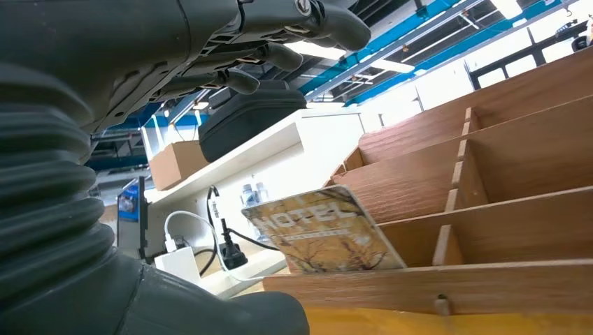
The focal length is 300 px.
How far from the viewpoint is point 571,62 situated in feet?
0.606
